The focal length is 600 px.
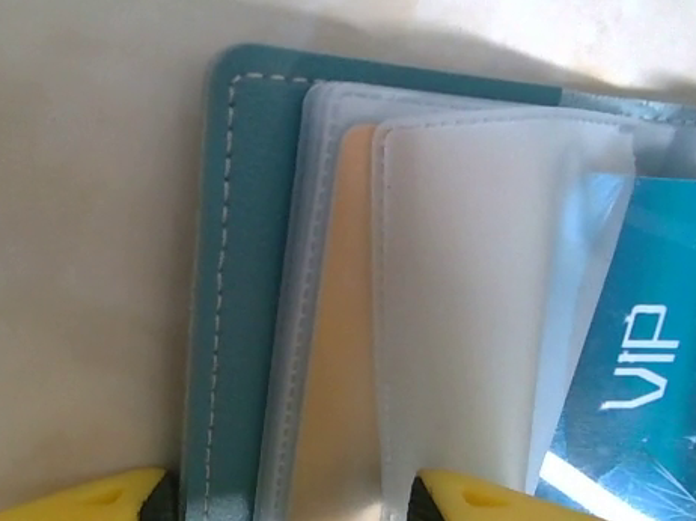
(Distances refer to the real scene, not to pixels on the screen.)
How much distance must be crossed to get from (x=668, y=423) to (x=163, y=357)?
3.74 inches

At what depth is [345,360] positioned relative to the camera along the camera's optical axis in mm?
89

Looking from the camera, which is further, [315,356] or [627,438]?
[627,438]

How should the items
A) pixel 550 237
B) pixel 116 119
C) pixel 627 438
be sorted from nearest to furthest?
1. pixel 116 119
2. pixel 550 237
3. pixel 627 438

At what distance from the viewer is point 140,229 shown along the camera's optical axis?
2.99 inches

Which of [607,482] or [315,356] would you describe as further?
[607,482]

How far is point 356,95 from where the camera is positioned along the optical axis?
0.080 meters

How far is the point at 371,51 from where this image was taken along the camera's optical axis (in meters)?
0.084

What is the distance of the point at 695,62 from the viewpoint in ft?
0.379

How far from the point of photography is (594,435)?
0.368 ft

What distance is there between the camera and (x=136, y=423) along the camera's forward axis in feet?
0.275

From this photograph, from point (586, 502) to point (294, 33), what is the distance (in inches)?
3.99

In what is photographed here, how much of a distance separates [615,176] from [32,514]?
9.6 centimetres

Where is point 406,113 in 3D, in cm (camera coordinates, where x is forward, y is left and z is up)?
(8.3, -0.8, 2.0)

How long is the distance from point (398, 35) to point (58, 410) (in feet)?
0.232

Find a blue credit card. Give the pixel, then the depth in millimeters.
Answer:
(659, 350), 110 millimeters

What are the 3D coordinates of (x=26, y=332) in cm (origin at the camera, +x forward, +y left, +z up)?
(7.2, 4.2, -0.9)

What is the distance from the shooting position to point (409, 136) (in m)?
0.082
